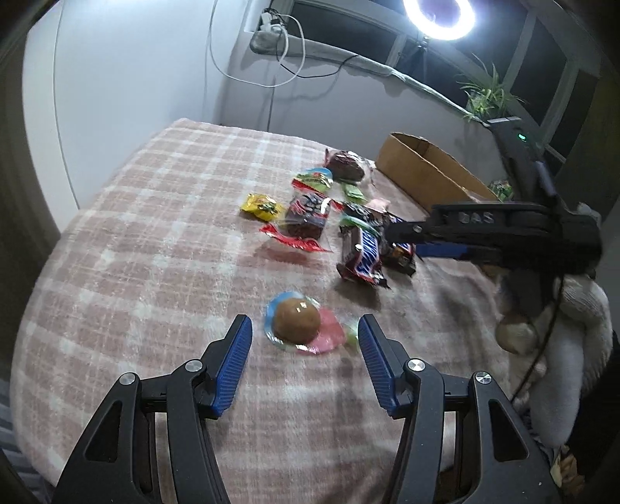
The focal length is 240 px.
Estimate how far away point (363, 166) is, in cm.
28.0
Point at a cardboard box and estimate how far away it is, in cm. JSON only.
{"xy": [416, 165], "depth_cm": 28.8}
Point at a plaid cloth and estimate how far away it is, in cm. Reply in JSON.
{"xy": [151, 273], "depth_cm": 13.7}
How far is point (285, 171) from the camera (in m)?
0.268
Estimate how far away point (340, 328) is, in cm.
15.1
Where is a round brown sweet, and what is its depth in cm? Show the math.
Pixel: (295, 319)
Edges: (275, 314), (319, 327)
Size in pixels = √((319 − 275)² + (327 − 314)²) = 46 px
Real size ≈ 2.7 cm
Depth = focal length × real size / size in pixels = 240 × 2.7 / 46 = 14.1 cm
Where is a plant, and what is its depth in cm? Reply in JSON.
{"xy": [483, 104], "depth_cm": 50.4}
